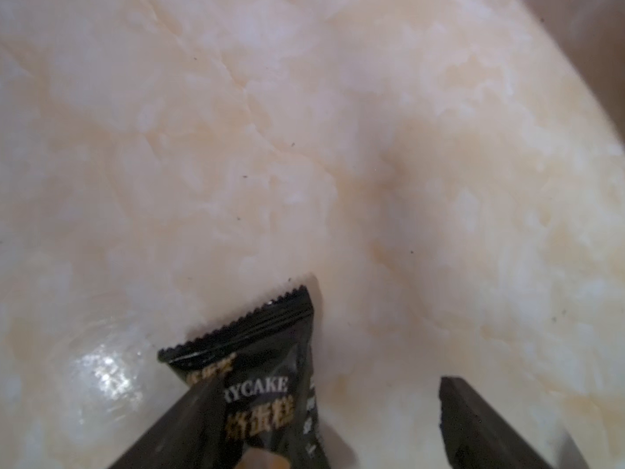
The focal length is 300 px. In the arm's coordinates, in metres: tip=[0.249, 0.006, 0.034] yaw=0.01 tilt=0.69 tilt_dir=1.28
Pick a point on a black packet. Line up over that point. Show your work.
Black packet: at (262, 377)
Going straight down, the gripper lands at: (319, 381)
Error right in the image ≈ -0.021 m
Error up in the image ≈ 0.004 m
Image right, in the arm's axes = (cos(yaw), sin(yaw)) = (cos(0.01), sin(0.01)) = (1.000, 0.010)
Image up, in the arm's axes = (-sin(yaw), cos(yaw)) = (-0.010, 1.000)
Move = error right × image right + error up × image up = -0.021 × (1.000, 0.010) + 0.004 × (-0.010, 1.000) = (-0.021, 0.004) m
Goal = tip + move = (0.249, 0.006) + (-0.021, 0.004) = (0.228, 0.010) m
Distance to move = √((-0.021)² + 0.004²) = 0.021 m
Lined up to begin with (within 0.02 m)? 0.021 ≥ 0.02, so no
